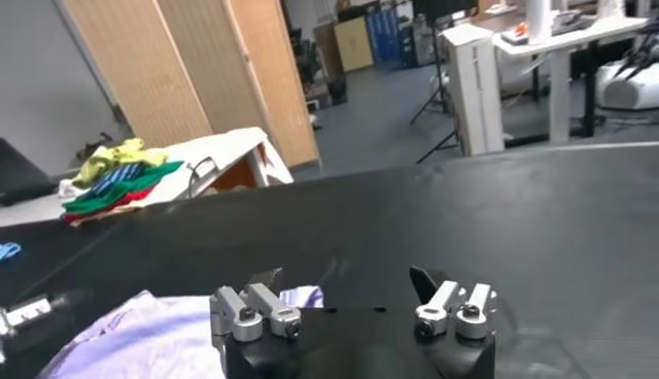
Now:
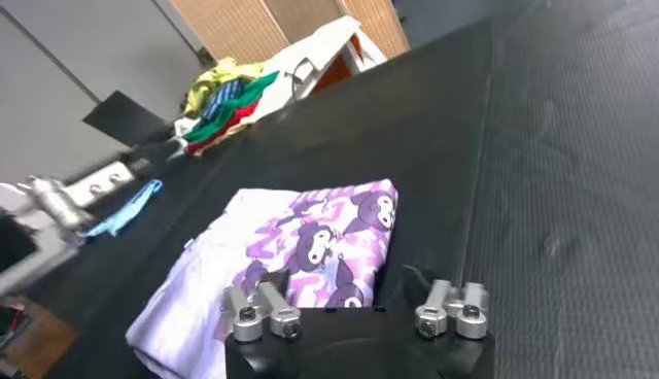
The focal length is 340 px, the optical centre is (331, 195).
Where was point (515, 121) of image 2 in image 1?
[313, 266]
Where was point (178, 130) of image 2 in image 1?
[62, 190]
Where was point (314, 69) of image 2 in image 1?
[215, 168]
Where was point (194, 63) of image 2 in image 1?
[107, 115]
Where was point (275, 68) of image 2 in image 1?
[180, 158]
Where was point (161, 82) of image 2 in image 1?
[60, 126]
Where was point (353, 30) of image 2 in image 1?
[260, 140]
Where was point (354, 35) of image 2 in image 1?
[261, 144]
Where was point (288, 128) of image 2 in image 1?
[170, 223]
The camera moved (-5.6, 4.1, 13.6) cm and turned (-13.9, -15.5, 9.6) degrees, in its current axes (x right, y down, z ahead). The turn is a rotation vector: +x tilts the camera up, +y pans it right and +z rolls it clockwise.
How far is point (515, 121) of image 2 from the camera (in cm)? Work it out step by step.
In image 1: (313, 266)
Lens distortion: small
Without the rotation = (313, 266) rotated by (13.9, 15.5, -9.6) degrees = (411, 177)
Shift in x = 411 - 515 = -104 px
Pixels from centre = 411 - 331 = 80 px
Depth = (focal length × move right - pixels from centre × move ahead) / shift = (340 × (-5.6) - 80 × 13.6) / (-104) = (-1904 - 1088) / (-104) = -2992 / (-104) = 28.8 cm
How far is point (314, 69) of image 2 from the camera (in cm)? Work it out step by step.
In image 1: (215, 168)
Lens distortion: small
Without the rotation = (215, 168) rotated by (13.9, 15.5, -9.6) degrees = (299, 98)
Shift in y = 98 - 69 = 29 px
Pixels from centre = 98 - 195 = -97 px
Depth = (focal length × move down - pixels from centre × move ahead) / shift = (340 × 4.1 - (-97) × 13.6) / 29 = (1394 - (-1319.2)) / 29 = 2713.2 / 29 = 93.6 cm
